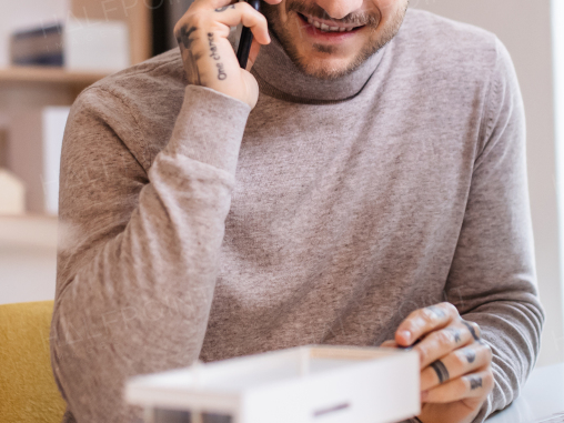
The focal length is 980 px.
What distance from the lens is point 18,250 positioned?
277cm

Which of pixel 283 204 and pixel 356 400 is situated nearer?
pixel 356 400

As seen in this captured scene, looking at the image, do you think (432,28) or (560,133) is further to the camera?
(560,133)

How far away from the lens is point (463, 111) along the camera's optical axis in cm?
134

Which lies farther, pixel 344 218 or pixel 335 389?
pixel 344 218

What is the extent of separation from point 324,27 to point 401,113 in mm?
198

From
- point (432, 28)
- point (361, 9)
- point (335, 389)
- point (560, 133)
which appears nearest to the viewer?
point (335, 389)

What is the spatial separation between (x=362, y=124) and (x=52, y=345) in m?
0.51

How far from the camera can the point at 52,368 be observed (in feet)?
3.47

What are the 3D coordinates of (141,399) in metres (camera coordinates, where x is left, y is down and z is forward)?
(0.08, 0.11, 0.59)

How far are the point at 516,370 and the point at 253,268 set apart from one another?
333mm

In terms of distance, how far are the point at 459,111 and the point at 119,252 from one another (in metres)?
0.56

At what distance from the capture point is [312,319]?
4.03ft

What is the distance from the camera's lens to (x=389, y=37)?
1.26 m

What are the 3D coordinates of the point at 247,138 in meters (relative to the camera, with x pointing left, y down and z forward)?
(0.05, -0.10, 1.27)

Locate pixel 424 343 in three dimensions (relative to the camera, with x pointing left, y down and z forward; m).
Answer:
(-0.13, 0.12, 0.91)

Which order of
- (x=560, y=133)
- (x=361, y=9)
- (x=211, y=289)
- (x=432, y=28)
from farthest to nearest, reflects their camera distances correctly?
(x=560, y=133), (x=432, y=28), (x=361, y=9), (x=211, y=289)

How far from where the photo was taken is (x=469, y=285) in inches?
50.6

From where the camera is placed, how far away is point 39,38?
104 inches

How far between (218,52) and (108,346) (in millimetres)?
332

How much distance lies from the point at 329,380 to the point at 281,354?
3.2 inches

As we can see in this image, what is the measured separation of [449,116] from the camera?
4.38 feet

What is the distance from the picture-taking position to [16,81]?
2.80 m
